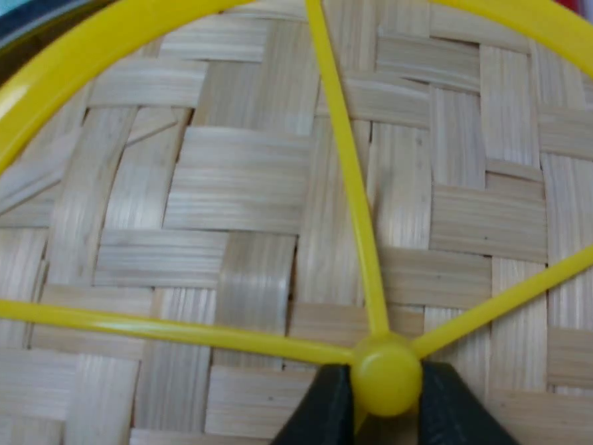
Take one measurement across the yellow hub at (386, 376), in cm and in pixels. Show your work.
True span ≈ 1.6 cm
Endpoints: (386, 335), (386, 416)
Span in pixels = 416 − 335 = 81 px
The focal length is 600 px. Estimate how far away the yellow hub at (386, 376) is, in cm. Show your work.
Distance from the camera = focal length × true span / span in pixels = 600 × 1.6 / 81 = 11.9 cm
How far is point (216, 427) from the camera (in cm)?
12.7
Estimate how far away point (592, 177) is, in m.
0.153
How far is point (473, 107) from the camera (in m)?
0.154
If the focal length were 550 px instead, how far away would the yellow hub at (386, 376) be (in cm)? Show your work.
Distance from the camera = focal length × true span / span in pixels = 550 × 1.6 / 81 = 10.9 cm
